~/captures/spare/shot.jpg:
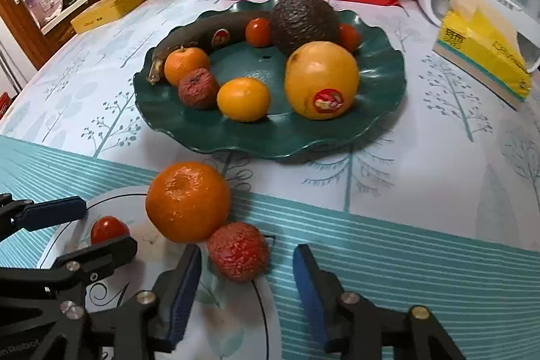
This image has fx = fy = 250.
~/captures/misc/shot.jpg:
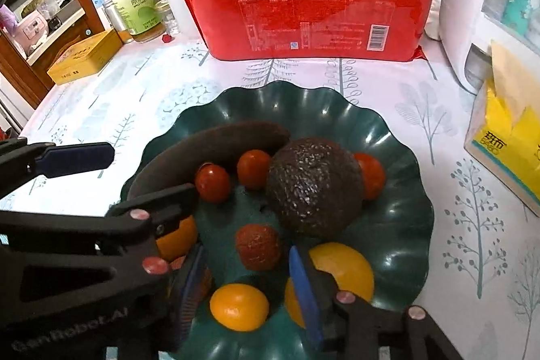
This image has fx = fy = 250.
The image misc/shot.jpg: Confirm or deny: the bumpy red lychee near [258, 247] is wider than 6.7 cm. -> No
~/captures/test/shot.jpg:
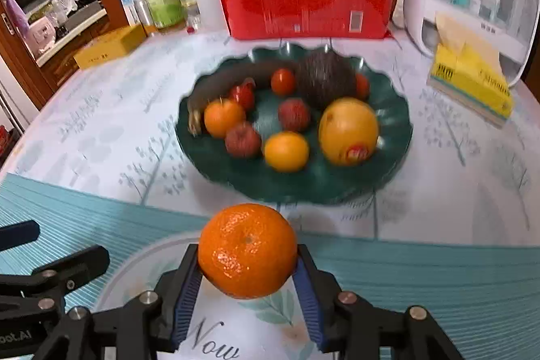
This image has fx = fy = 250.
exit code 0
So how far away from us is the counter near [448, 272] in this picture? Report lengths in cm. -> 13.8
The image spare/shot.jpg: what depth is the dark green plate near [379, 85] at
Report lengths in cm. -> 15.7
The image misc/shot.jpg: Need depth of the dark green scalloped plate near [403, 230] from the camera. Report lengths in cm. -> 14.3
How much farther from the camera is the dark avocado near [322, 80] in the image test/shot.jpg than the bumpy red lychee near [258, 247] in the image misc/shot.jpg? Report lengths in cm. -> 5.6
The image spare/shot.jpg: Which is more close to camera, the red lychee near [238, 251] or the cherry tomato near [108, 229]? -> red lychee
